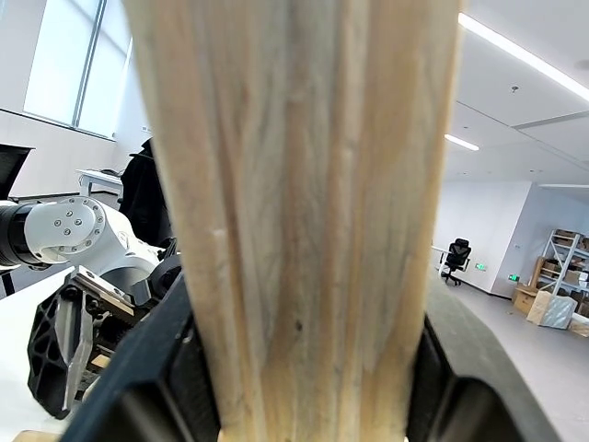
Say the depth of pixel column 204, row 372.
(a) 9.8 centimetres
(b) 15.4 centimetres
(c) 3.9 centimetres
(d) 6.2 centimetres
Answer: d
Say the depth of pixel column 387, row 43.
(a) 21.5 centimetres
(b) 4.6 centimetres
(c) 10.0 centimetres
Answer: b
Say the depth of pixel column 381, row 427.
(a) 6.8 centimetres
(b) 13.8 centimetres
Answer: a
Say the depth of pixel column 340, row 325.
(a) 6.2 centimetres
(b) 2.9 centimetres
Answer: a
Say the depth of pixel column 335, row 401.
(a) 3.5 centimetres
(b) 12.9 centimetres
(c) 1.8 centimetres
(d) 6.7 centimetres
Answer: d
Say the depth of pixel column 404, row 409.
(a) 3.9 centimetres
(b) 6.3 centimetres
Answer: b
